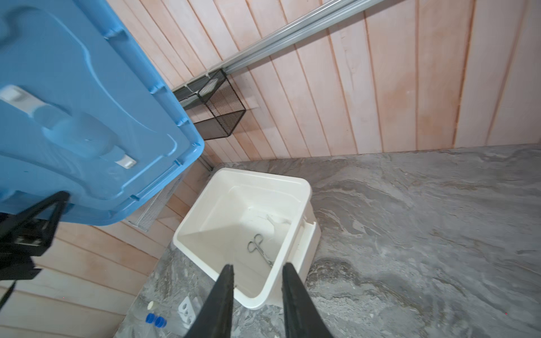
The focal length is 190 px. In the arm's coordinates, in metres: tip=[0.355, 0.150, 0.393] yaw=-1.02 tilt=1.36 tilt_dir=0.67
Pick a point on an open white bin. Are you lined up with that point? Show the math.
Open white bin: at (304, 187)
Spot straight below the gripper: below the image
Offset right in the image ~ -0.005 m
Offset up in the image ~ 0.220 m
Image right, in the arm's axes = (cos(yaw), sin(yaw)) = (cos(-1.02), sin(-1.02)) = (0.523, -0.852)
Image up, in the arm's axes = (-sin(yaw), cos(yaw)) = (0.852, 0.523)
Move = offset right * image right + offset up * image up = -0.005 * (0.523, -0.852) + 0.220 * (0.852, 0.523) = (0.185, 0.119) m
Goal = tip + move = (0.355, 0.150) + (0.185, 0.119) = (0.540, 0.269) m
Distance to move = sqrt(0.185**2 + 0.119**2) = 0.220 m
Lined up (within 0.02 m)? 0.220 >= 0.02, so no
